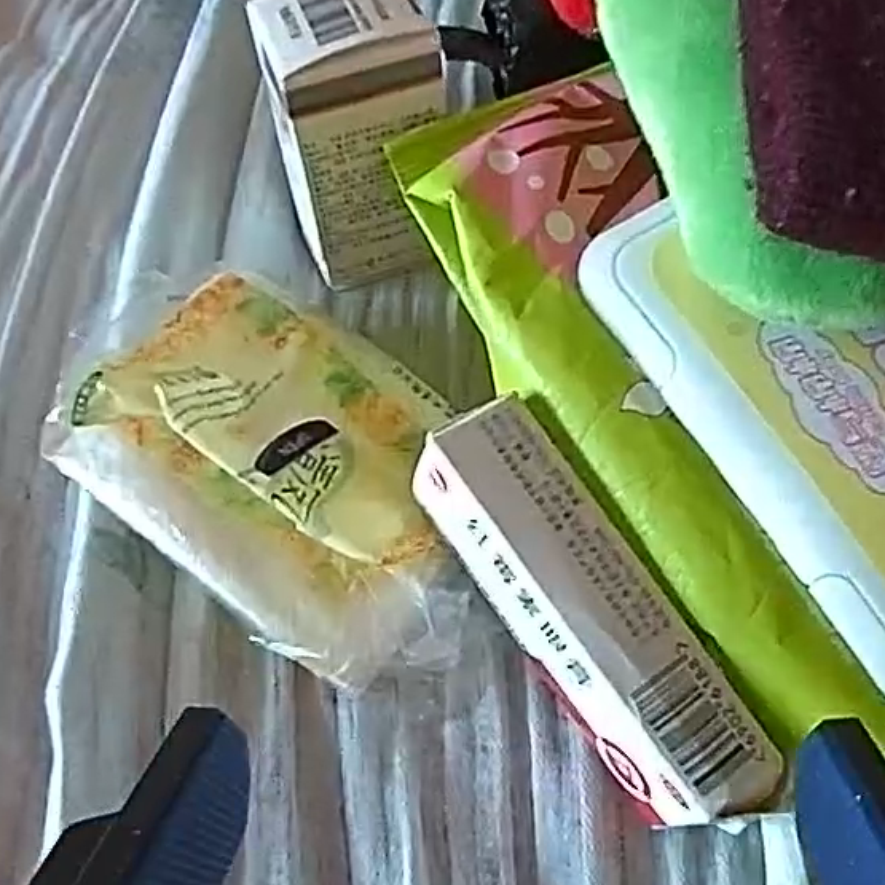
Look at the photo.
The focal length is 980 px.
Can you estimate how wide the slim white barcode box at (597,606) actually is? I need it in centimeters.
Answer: 2.2 centimeters.
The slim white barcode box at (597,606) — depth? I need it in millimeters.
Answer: 142 millimeters.
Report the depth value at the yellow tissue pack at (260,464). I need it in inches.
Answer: 6.4 inches.
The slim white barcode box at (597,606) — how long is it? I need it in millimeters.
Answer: 72 millimeters.
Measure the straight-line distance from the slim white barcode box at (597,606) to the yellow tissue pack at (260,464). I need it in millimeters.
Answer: 62 millimeters.
